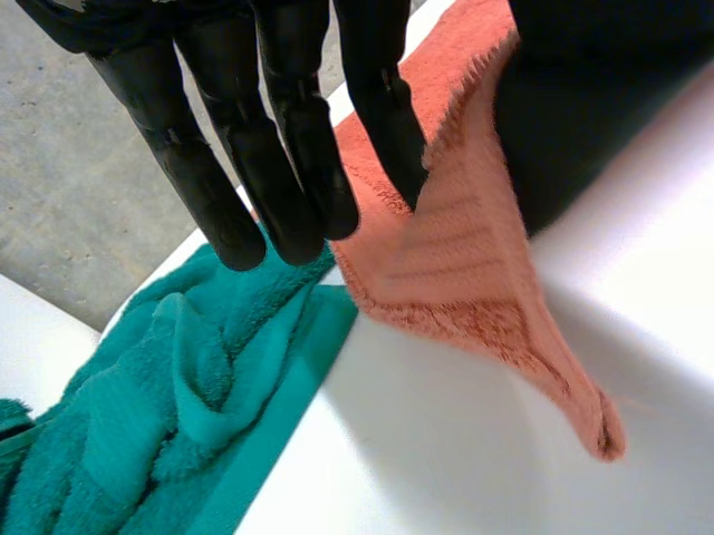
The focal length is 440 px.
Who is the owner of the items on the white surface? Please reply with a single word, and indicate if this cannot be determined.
Unknown
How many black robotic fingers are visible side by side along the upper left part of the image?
There are four black fingers visible there.
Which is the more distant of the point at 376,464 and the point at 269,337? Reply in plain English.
The point at 269,337 lies farther out.
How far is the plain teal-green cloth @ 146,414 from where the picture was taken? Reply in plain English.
It's roughly 8.3 in from the lens.
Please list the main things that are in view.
Black robotic hand, teal towel, orange-pink towel, white surface, grey floor
